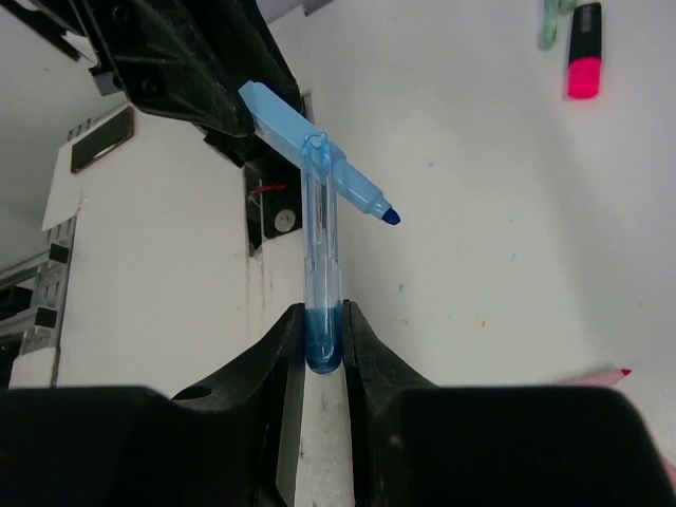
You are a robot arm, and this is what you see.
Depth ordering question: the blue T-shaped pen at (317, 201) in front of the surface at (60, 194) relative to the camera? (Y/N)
Y
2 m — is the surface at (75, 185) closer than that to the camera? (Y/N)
Y
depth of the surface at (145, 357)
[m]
0.550 m
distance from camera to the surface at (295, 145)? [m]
0.152 m
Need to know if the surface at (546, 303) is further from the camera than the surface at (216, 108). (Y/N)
Y
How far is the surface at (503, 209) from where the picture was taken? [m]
0.388 m
